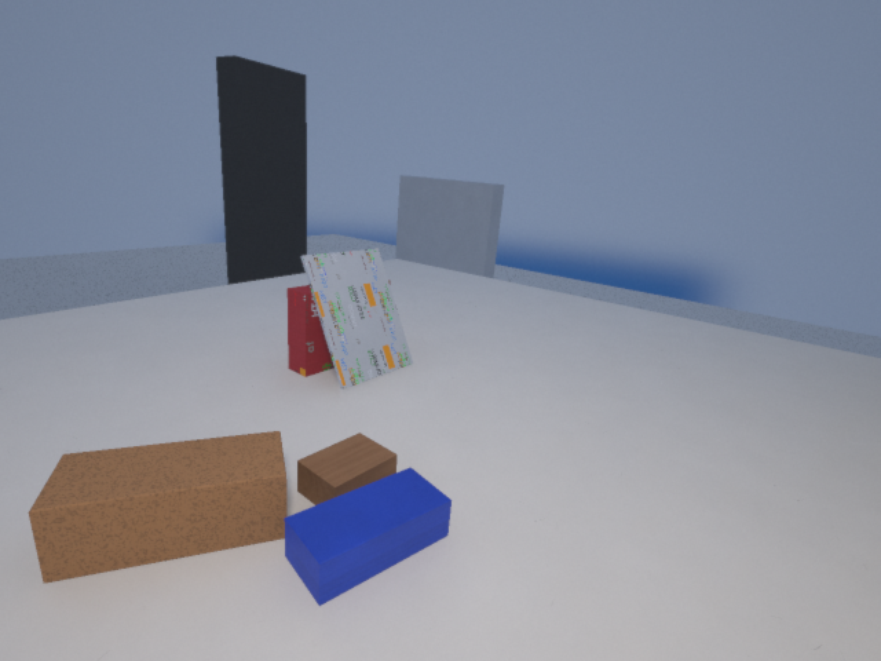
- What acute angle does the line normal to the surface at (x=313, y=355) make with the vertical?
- 90 degrees
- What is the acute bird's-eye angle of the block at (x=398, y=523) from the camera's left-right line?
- 41 degrees
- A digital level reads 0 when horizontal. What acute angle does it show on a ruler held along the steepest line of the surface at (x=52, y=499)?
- 0 degrees
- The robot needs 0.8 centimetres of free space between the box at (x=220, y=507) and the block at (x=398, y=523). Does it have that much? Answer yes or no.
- yes
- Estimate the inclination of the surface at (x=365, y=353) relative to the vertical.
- 28 degrees
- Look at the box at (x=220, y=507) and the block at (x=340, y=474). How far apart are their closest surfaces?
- 1.0 centimetres
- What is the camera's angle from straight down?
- 72 degrees
